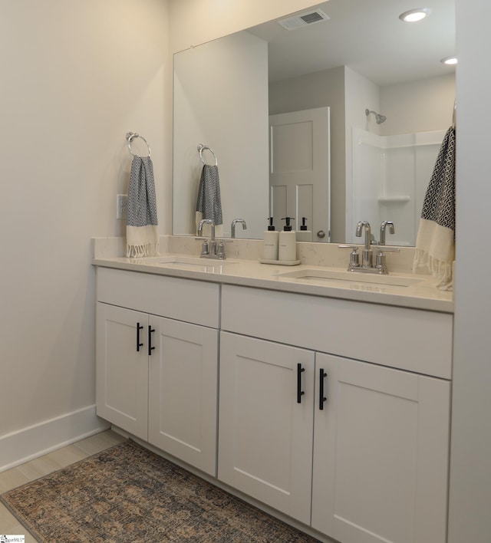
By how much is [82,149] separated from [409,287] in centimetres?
162

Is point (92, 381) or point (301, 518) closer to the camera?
point (301, 518)

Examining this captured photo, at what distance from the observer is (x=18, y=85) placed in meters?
1.96

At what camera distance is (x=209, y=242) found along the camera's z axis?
7.95 feet

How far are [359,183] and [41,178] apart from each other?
1367 mm

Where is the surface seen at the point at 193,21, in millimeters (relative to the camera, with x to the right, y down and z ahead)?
(-273, -1318, 2461)

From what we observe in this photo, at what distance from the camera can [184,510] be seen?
1.71 meters

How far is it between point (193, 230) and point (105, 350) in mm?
786

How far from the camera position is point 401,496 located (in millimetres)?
1279

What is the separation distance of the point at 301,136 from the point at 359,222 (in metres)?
0.49

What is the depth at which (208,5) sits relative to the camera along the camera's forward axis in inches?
94.0

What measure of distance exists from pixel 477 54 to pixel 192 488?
174 cm

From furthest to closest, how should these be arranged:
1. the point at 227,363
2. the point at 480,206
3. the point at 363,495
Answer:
the point at 227,363 → the point at 363,495 → the point at 480,206

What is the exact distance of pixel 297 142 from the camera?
209 centimetres

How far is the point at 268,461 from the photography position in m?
1.58

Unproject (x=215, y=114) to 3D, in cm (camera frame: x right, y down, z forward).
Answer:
(-16, -82, 246)

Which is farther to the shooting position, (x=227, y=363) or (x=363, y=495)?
(x=227, y=363)

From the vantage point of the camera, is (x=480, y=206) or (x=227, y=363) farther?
(x=227, y=363)

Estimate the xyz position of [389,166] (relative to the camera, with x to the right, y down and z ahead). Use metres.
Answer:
(0.55, -0.41, 1.80)

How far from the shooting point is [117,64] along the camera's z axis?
7.60ft

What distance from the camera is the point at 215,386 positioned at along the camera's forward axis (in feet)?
5.68

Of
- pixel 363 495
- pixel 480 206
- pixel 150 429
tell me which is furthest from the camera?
pixel 150 429

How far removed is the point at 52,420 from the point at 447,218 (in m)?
1.90
